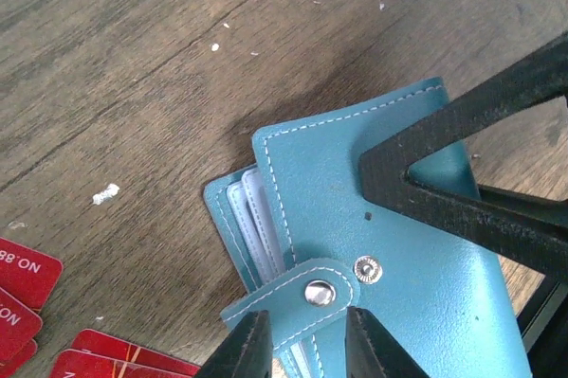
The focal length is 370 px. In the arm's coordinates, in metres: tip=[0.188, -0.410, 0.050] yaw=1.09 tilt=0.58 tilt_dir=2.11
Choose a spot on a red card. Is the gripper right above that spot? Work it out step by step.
Red card: pixel (30, 273)
Spot straight below the gripper: (295, 319)
Gap right in the image ≈ -0.075 m
Gap up in the image ≈ 0.014 m
Image right, in the arm's axes = (cos(yaw), sin(yaw)) = (cos(1.09), sin(1.09)) = (0.462, 0.887)
Image up, in the arm's axes = (-sin(yaw), cos(yaw)) = (-0.887, 0.462)
Move = gap right · image right + gap up · image up = -0.075 · (0.462, 0.887) + 0.014 · (-0.887, 0.462) = (-0.047, -0.060) m
Goal = tip + move = (0.188, -0.410) + (-0.047, -0.060) = (0.141, -0.470) m
Distance to move = √((-0.047)² + (-0.060)²) = 0.076 m
Lined up (within 0.02 m)? 0.076 ≥ 0.02, so no
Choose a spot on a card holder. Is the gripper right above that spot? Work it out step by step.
Card holder: pixel (439, 297)
Spot straight below the gripper: (295, 319)
Gap right in the image ≈ 0.043 m
Gap up in the image ≈ 0.004 m
Image right, in the arm's axes = (cos(yaw), sin(yaw)) = (cos(1.09), sin(1.09)) = (0.462, 0.887)
Image up, in the arm's axes = (-sin(yaw), cos(yaw)) = (-0.887, 0.462)
Move = gap right · image right + gap up · image up = 0.043 · (0.462, 0.887) + 0.004 · (-0.887, 0.462) = (0.016, 0.040) m
Goal = tip + move = (0.188, -0.410) + (0.016, 0.040) = (0.204, -0.370) m
Distance to move = √(0.016² + 0.040²) = 0.043 m
Lined up (within 0.02 m)? 0.043 ≥ 0.02, so no
